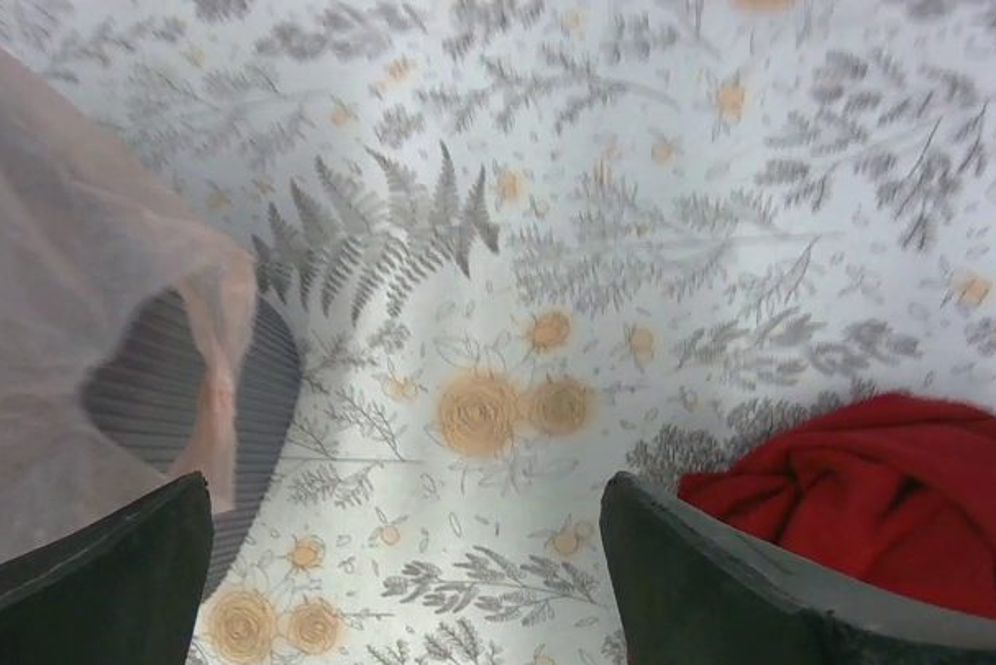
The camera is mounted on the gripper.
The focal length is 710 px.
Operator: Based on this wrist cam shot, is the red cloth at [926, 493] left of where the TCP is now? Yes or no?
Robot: no
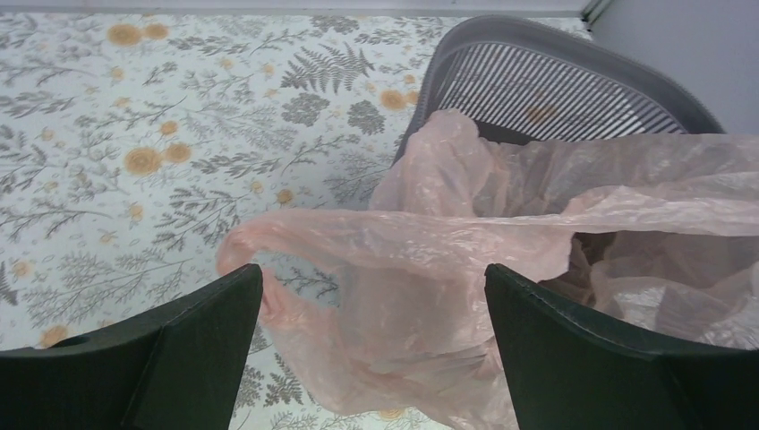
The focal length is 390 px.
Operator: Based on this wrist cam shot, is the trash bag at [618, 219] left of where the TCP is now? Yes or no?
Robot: no
